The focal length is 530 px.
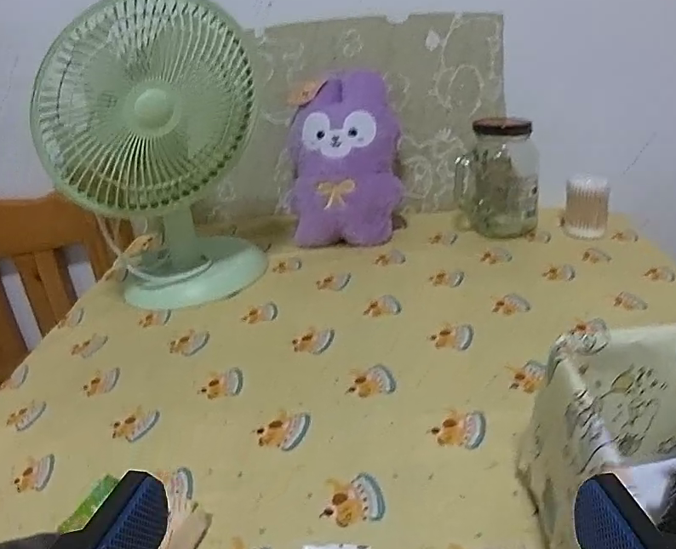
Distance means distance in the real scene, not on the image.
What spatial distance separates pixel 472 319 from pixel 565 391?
0.250 m

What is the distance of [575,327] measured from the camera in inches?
16.13

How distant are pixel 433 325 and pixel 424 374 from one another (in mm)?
72

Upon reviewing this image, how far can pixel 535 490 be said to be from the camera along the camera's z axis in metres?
0.241

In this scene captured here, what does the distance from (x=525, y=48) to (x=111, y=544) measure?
0.706 metres

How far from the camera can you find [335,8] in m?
0.624

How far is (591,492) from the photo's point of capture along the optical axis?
3.77 inches

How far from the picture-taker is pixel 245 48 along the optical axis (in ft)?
1.498

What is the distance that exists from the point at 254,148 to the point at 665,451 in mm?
619

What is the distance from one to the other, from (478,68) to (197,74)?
14.94 inches

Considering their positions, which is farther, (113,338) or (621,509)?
(113,338)

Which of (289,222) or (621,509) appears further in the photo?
(289,222)

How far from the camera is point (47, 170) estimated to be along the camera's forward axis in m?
0.415

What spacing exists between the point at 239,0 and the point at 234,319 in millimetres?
431

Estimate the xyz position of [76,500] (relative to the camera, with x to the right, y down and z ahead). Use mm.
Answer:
(-173, 141, 288)

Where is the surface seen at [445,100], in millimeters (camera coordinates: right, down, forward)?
(139, -233, 662)

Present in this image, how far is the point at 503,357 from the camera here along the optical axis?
1.268 feet

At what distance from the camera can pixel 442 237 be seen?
2.073 ft

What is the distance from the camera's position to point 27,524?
0.268m

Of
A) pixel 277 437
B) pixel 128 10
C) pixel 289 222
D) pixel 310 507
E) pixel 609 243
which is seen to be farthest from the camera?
pixel 289 222

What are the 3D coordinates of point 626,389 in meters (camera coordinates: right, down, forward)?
(0.141, 0.054, 0.224)

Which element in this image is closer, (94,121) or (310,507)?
(310,507)

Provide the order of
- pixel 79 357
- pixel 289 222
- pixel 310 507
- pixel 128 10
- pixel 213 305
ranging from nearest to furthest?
1. pixel 310 507
2. pixel 128 10
3. pixel 79 357
4. pixel 213 305
5. pixel 289 222
